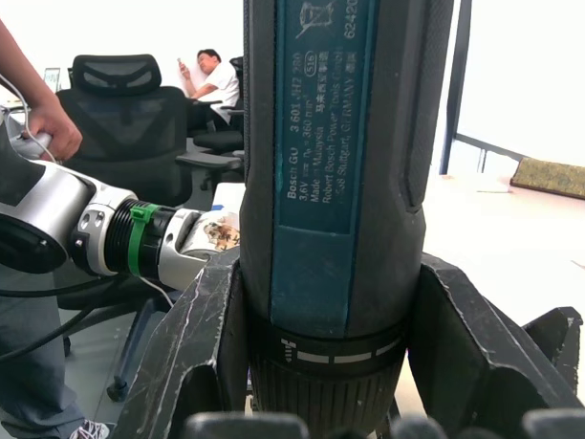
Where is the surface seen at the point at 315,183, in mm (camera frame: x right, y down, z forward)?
(4, -6, 61)

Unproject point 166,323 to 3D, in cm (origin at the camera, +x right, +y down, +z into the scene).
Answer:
(-2.1, 1.8, 6.4)

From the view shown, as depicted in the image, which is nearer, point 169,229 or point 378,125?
point 378,125

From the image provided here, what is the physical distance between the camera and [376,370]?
75 millimetres

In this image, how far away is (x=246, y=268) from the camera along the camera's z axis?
7.3 centimetres

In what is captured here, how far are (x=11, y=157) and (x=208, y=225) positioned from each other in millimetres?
125

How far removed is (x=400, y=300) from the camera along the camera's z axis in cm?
7.1

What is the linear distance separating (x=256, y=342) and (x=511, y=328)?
48mm

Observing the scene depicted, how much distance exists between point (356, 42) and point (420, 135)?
0.018 metres

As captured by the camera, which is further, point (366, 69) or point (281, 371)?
point (281, 371)

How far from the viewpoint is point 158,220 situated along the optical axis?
10.26 inches

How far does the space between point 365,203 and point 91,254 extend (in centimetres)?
25.0

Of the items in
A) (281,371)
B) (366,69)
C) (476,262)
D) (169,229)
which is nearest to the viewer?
(366,69)

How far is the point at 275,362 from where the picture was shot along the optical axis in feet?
0.252

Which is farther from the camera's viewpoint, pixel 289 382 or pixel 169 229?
pixel 169 229

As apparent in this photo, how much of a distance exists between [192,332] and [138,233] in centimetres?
21.6

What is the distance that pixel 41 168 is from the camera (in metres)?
0.252

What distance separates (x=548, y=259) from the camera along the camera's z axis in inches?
14.99

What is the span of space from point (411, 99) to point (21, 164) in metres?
0.261

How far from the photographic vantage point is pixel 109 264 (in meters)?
0.265

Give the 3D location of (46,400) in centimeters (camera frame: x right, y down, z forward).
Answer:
(-56.5, 41.5, 86.7)

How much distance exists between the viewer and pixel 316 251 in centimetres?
6.4

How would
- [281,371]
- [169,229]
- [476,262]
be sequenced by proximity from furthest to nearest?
[476,262] → [169,229] → [281,371]
